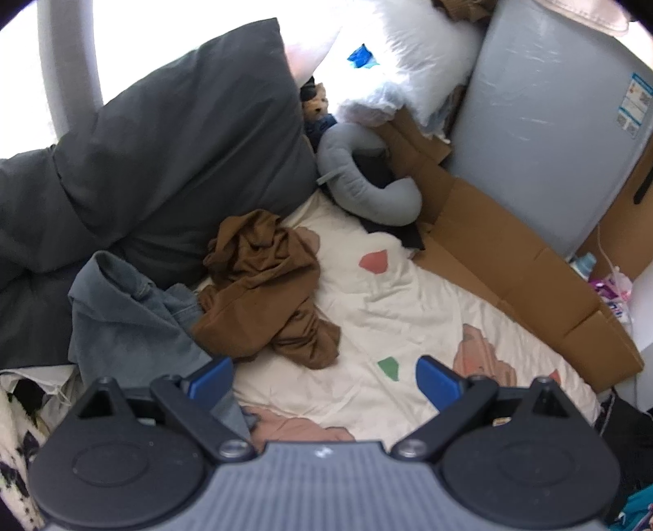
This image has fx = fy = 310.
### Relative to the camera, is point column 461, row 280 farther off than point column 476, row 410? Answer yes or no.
yes

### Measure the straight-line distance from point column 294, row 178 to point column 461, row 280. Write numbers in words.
forty-eight centimetres

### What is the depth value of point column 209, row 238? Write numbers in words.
fifty-five centimetres

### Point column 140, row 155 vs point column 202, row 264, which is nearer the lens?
point column 140, row 155

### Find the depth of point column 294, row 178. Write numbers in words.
sixty centimetres

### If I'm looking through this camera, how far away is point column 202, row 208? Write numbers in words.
fifty-one centimetres

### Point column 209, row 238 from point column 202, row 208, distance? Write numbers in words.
seven centimetres

